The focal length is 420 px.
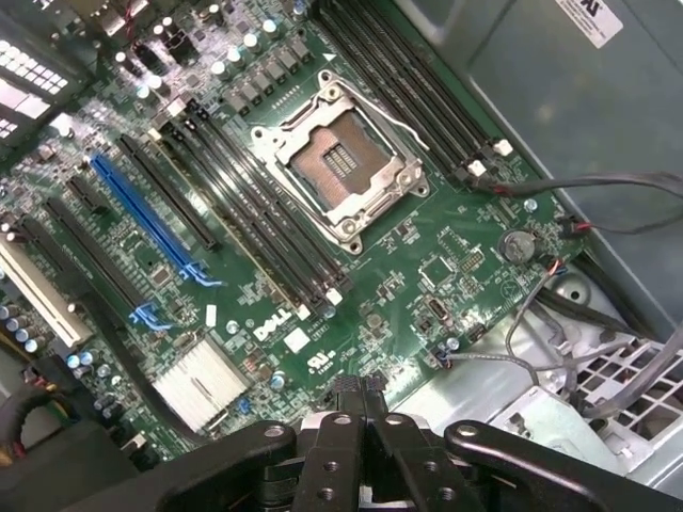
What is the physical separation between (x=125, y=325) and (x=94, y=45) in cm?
17.8

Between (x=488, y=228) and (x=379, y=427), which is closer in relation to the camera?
(x=379, y=427)

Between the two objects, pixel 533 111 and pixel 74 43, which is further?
pixel 74 43

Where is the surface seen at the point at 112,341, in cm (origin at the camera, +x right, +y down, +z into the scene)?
(-14.0, 5.0, 25.6)

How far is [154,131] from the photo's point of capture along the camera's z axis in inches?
9.71

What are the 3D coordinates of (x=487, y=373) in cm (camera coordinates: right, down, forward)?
(9.8, 7.5, 28.0)

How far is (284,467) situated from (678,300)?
0.858 feet

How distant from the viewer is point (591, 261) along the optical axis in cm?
28.3

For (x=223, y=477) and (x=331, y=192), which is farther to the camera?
(x=331, y=192)

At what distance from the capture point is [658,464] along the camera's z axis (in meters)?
0.193

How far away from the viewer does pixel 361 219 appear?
0.869 ft

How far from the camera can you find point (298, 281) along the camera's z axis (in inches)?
10.30

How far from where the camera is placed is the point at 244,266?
26.9cm

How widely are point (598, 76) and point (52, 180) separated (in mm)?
311

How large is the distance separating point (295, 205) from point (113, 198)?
11.7 cm

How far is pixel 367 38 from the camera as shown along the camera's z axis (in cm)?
26.5

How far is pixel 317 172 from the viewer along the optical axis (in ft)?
0.870

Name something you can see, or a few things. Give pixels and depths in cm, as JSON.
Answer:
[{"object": "motherboard", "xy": [448, 244], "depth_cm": 26.9}]
